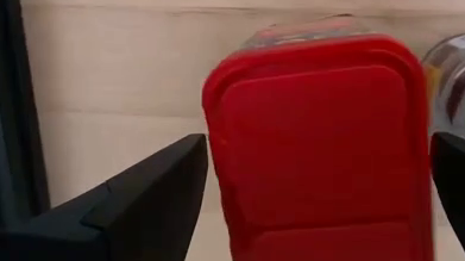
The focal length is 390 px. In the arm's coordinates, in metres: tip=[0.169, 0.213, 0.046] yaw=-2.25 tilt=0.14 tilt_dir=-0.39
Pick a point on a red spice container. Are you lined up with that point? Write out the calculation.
Red spice container: at (314, 97)
Going straight down, the gripper lands at: (314, 154)
Offset right in the image ≈ -0.002 m
Offset up in the image ≈ 0.024 m
Image right, in the arm's axes = (cos(yaw), sin(yaw)) = (cos(-2.25), sin(-2.25)) = (-0.628, -0.778)
Image up, in the arm's axes = (-sin(yaw), cos(yaw)) = (0.778, -0.628)
Move = offset right · image right + offset up · image up = -0.002 · (-0.628, -0.778) + 0.024 · (0.778, -0.628) = (0.020, -0.014) m
Target = tip + move = (0.169, 0.213) + (0.020, -0.014) = (0.189, 0.199) m
Length of the move = √(0.020² + (-0.014)²) = 0.024 m
Lined up (within 0.02 m)? 0.024 ≥ 0.02, so no
